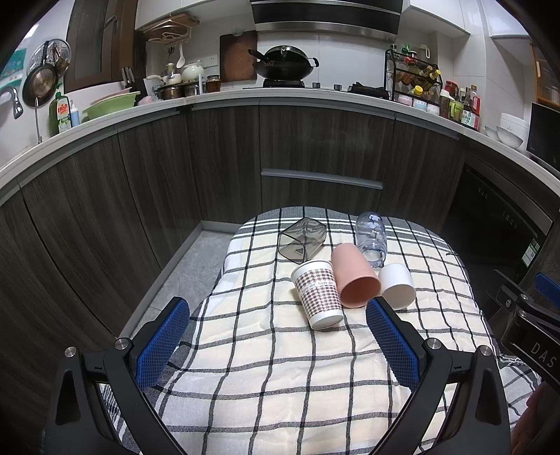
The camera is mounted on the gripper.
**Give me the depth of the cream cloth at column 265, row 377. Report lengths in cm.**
24.7 centimeters

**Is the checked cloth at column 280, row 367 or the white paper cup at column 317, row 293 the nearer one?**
the checked cloth

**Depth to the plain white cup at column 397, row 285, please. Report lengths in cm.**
30.2 centimeters

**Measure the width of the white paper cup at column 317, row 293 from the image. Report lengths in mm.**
58 millimeters

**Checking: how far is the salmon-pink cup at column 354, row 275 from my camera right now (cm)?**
31.5 centimeters

